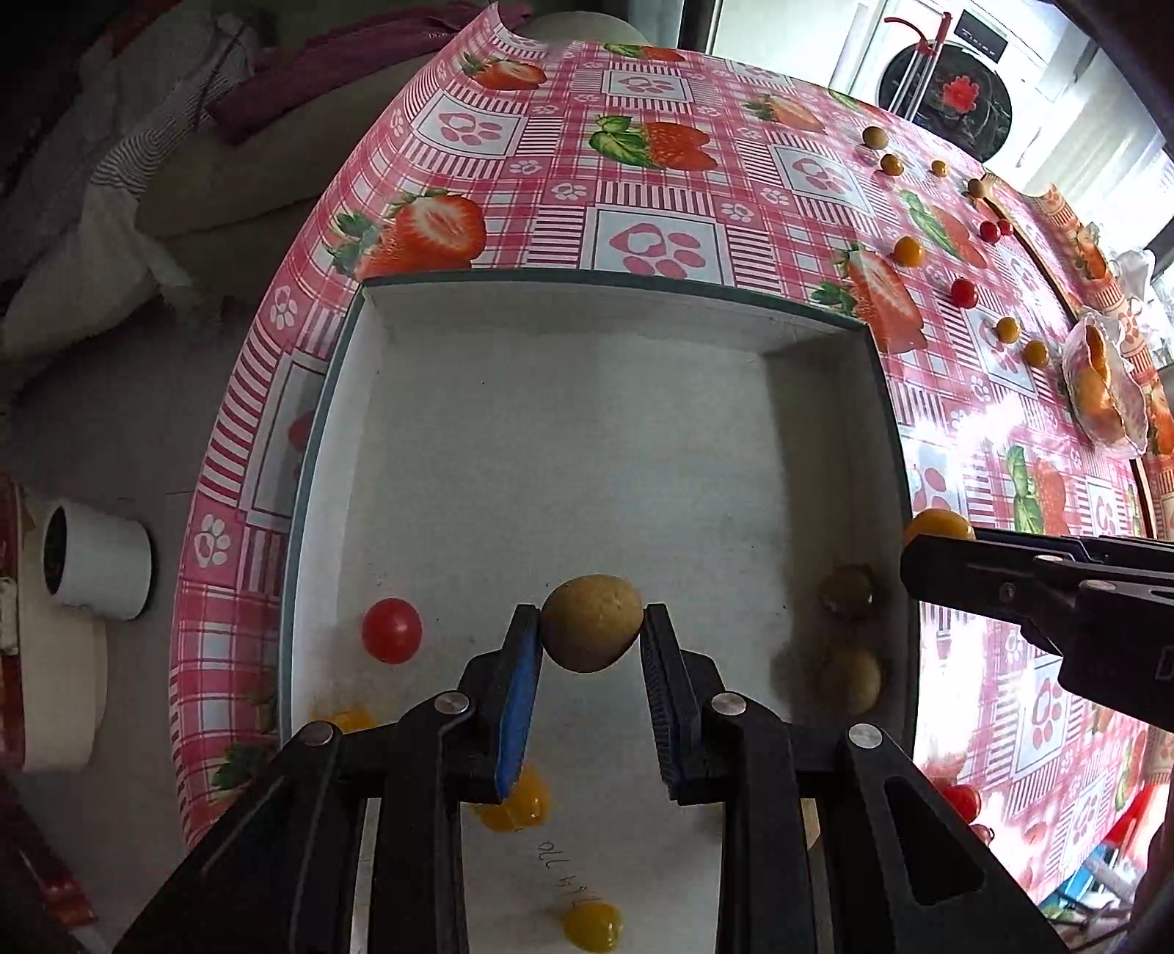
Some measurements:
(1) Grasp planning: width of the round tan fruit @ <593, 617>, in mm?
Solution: 25 millimetres.
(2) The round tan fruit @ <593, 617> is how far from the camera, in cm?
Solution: 10.6 centimetres.
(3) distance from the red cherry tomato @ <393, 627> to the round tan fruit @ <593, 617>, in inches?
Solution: 2.6 inches.
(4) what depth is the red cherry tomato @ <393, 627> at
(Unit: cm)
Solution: 12.9 centimetres.
